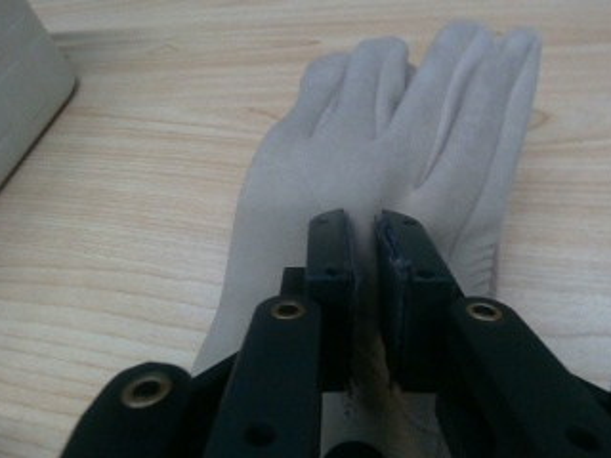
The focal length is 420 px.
If you measured from the camera, how much farther would point 14,218 be than the glove at 365,180? In meters, please. Answer in a sentence. Answer: The additional distance from the camera to point 14,218, beyond the glove at 365,180, is 0.102 m.
Tell me the distance from the viewpoint to point 146,260. In meters, please. Answer in a sentence. Answer: In camera coordinates, point 146,260 has a depth of 0.174 m.
Tell me the distance between point 283,315 and the glove at 365,180. In meters, please. Answer in a sentence. Answer: The direct distance between point 283,315 and the glove at 365,180 works out to 0.047 m.
How distant is point 487,355 from point 102,348? In meters, please. Answer in a sentence. Answer: Point 487,355 lies at a distance from point 102,348 of about 0.143 m.
In this picture, how far from the camera is point 283,315? In meters, please. Answer in a sentence. Answer: Point 283,315 has a depth from the camera of 0.068 m.
Does point 487,355 appear closer to the camera than point 102,348 in this picture? Answer: Yep
